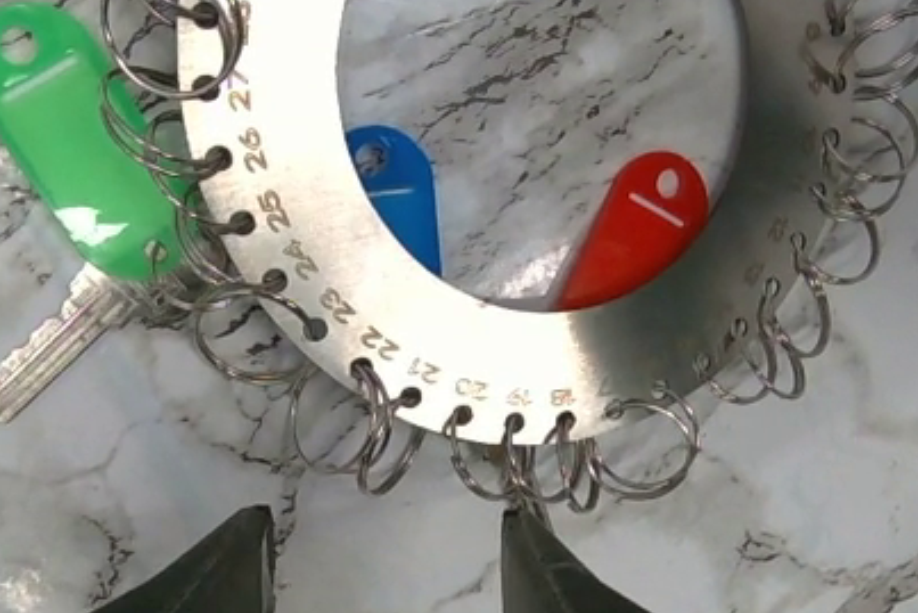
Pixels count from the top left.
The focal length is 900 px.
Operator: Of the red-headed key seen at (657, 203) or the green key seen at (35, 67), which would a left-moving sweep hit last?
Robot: The green key
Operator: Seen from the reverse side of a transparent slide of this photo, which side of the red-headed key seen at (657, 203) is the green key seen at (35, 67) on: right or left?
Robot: Right
